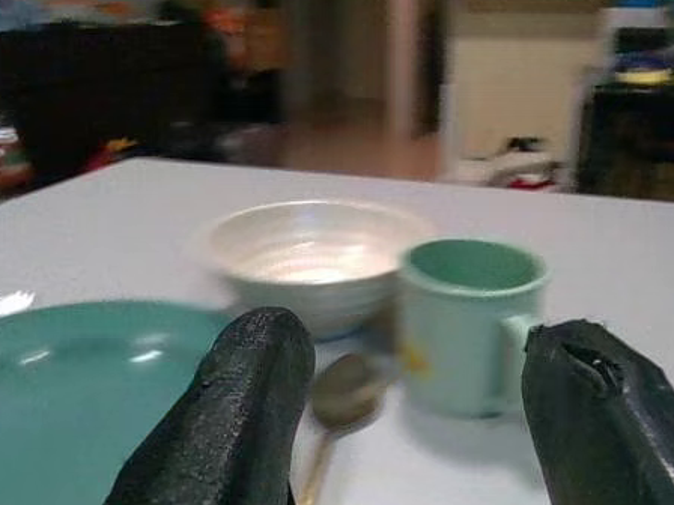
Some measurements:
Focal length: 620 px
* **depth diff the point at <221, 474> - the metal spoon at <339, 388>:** -285 mm
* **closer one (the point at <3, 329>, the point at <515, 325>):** the point at <515, 325>
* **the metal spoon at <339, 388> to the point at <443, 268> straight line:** 96 mm
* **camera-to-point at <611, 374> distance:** 72 mm
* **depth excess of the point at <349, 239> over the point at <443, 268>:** 109 mm
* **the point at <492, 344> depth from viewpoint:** 308 mm
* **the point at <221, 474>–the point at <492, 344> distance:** 265 mm
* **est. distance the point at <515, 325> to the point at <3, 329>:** 292 mm
